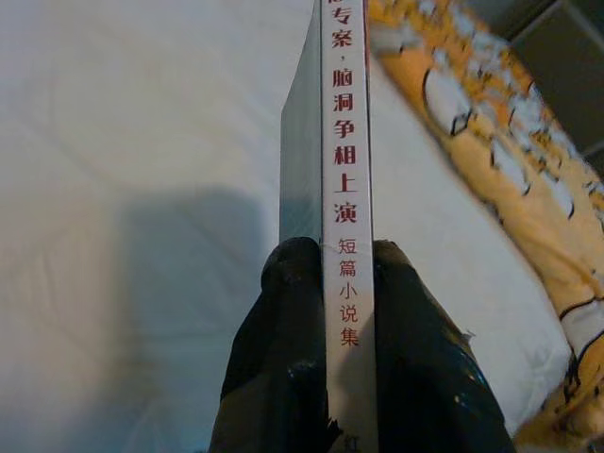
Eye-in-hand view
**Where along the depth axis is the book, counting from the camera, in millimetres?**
77 mm

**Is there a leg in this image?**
No

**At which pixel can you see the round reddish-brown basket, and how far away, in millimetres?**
I don't see the round reddish-brown basket anywhere in the frame.

